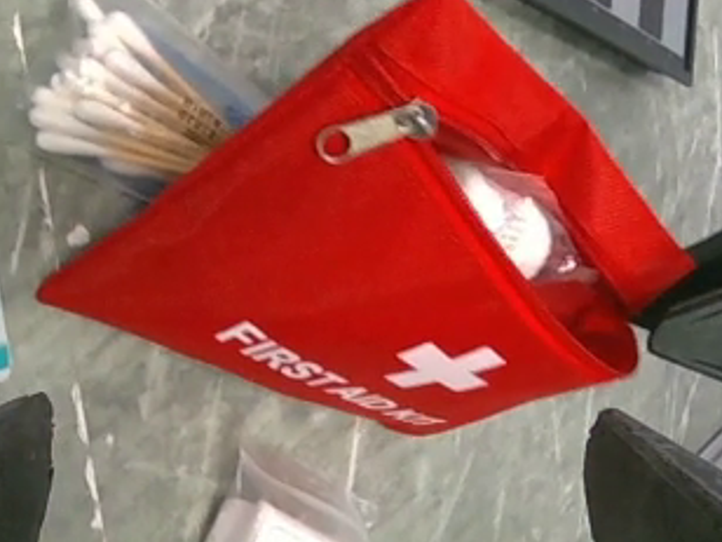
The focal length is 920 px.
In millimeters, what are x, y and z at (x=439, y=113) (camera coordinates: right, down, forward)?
(19, -39, 230)

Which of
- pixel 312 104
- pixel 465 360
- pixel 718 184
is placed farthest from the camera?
pixel 718 184

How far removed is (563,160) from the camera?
0.268 metres

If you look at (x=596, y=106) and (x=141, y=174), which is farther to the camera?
(x=596, y=106)

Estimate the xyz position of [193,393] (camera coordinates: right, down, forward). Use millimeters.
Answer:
(-54, 40, 296)

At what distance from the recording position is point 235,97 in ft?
0.990

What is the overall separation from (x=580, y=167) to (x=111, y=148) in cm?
13.7

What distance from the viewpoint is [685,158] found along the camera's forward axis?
2.076 feet

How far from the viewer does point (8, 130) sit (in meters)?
0.242

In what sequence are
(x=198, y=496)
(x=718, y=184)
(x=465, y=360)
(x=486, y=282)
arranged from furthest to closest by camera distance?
1. (x=718, y=184)
2. (x=198, y=496)
3. (x=465, y=360)
4. (x=486, y=282)

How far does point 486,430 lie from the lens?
0.442m

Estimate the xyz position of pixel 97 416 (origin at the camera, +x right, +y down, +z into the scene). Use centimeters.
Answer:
(-7.8, 4.3, 26.7)

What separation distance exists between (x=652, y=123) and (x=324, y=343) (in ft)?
1.269

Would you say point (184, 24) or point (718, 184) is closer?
point (184, 24)

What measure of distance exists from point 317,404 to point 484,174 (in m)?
0.129

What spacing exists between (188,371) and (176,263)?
62 mm

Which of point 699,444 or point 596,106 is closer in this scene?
point 596,106

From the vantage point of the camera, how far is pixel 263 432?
1.060 ft

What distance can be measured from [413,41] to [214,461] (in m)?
0.159

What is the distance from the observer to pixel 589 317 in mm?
298

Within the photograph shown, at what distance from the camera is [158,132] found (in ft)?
0.898

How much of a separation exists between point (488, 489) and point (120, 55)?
0.927ft

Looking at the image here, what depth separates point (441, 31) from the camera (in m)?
0.221
